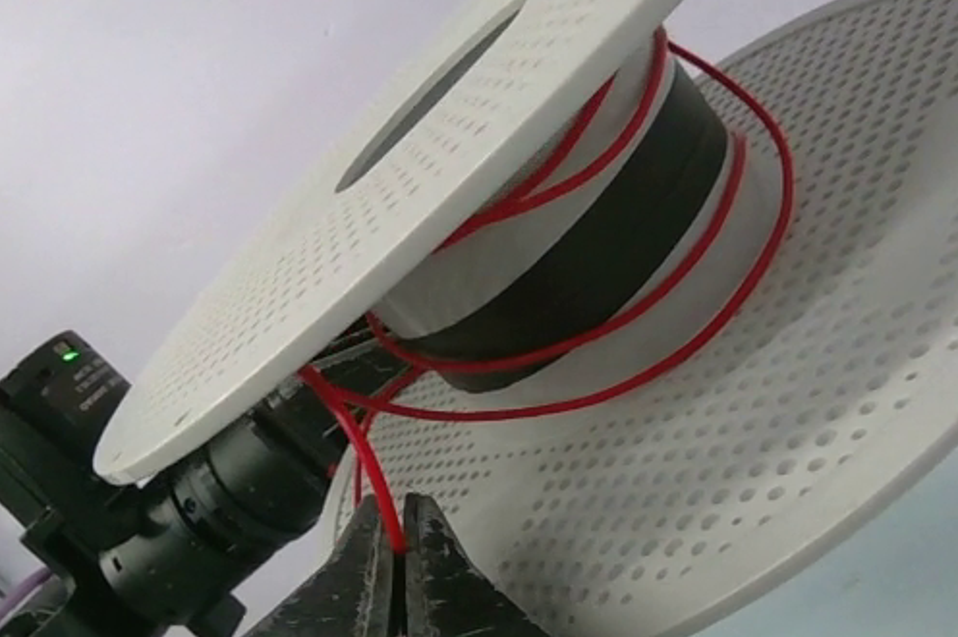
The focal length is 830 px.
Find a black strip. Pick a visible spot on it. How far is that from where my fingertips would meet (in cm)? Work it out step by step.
Where the fingertips would meet: at (401, 514), depth ≈ 14.9 cm
Black strip: at (588, 275), depth ≈ 15.5 cm
Ahead = object depth − fingertip depth = 15.5 − 14.9 = 0.6 cm
Right of the fingertips ≈ 3.5 cm
Down from the fingertips ≈ -4.4 cm
Total distance = √(ahead² + right² + down²) = √(0.6² + 3.5² + (-4.4)²) = 5.7 cm
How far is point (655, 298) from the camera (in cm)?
15.5
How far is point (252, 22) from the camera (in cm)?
60.6
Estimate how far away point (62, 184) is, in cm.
63.6
